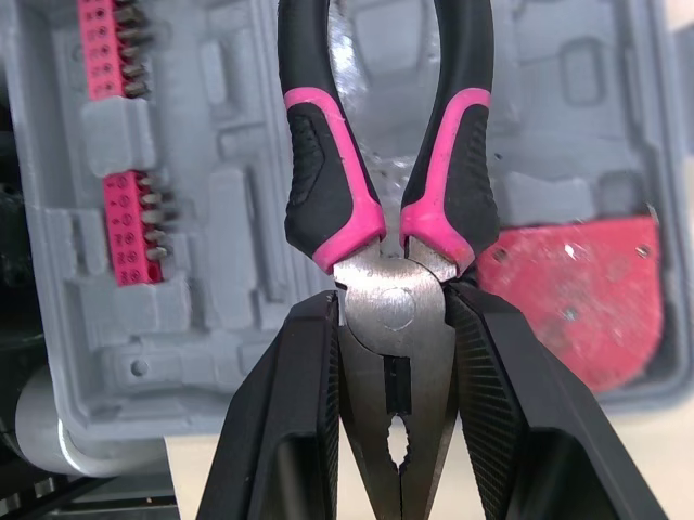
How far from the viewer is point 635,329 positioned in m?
0.145

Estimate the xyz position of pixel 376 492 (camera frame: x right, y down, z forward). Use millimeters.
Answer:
(6, 47, 86)

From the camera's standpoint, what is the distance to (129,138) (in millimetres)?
174

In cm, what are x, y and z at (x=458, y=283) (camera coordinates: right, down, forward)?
(2.4, 0.5, 9.4)

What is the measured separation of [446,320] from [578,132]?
0.110m

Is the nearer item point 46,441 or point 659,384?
point 659,384

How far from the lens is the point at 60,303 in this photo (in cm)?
18.5

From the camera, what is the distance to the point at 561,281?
149mm

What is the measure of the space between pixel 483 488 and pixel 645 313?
108 millimetres

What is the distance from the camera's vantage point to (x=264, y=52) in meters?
0.173

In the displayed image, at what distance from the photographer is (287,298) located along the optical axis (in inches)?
6.79

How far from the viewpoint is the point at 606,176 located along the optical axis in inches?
6.05

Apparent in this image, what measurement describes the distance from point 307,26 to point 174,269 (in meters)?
0.122

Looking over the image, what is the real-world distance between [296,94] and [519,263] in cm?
10.1

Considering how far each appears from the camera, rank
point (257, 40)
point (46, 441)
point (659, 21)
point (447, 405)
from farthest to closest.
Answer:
point (46, 441) > point (257, 40) > point (659, 21) > point (447, 405)

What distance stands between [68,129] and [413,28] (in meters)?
0.159

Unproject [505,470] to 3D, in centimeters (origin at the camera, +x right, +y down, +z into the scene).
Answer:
(2.3, 3.1, 6.2)

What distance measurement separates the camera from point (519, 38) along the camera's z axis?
158 mm

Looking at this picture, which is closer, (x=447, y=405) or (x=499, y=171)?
(x=447, y=405)

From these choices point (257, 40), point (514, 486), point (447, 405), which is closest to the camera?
point (514, 486)

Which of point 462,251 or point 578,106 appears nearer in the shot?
point 462,251

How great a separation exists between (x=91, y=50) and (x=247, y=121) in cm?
7.2

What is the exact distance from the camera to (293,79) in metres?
0.094
